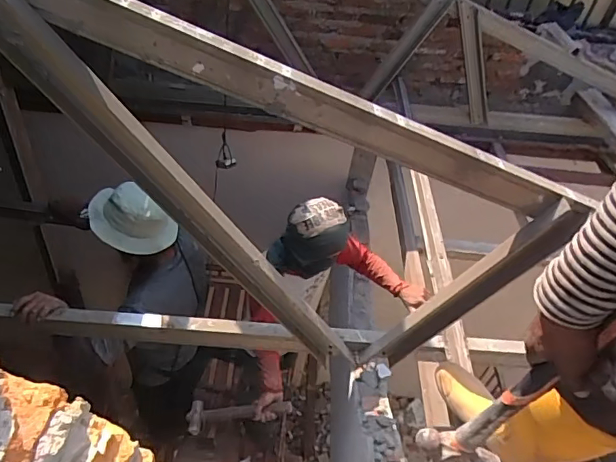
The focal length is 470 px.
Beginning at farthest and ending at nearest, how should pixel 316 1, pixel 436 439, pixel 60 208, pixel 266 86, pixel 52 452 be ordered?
pixel 316 1 > pixel 60 208 > pixel 266 86 > pixel 436 439 > pixel 52 452

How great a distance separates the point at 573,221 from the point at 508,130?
1612 millimetres

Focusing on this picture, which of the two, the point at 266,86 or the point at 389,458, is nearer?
the point at 266,86

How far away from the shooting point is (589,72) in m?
2.25

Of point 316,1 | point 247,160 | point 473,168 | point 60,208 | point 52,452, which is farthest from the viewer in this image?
point 247,160

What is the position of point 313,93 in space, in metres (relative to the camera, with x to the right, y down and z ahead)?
(0.008, -0.232, 0.786)

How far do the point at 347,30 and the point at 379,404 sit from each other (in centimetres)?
163.7

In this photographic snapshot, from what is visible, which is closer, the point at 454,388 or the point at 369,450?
the point at 454,388

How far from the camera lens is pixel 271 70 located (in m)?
0.76

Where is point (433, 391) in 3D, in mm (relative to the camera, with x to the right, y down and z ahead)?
(368, 472, 1461)

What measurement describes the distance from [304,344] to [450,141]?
677 millimetres

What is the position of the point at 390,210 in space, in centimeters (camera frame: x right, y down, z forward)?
(44.9, -11.9, 263.9)

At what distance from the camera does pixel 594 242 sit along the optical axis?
1.497 ft

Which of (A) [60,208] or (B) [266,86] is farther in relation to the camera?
(A) [60,208]

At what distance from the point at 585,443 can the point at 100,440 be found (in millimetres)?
818

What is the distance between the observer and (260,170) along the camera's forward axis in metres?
2.41

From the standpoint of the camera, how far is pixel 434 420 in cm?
147.0

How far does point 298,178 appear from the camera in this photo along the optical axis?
8.393ft

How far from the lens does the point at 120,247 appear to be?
4.522 feet

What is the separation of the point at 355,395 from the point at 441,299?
920 mm

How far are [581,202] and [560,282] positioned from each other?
1.844 ft

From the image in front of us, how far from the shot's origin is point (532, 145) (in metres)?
2.44

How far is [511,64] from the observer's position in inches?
89.47
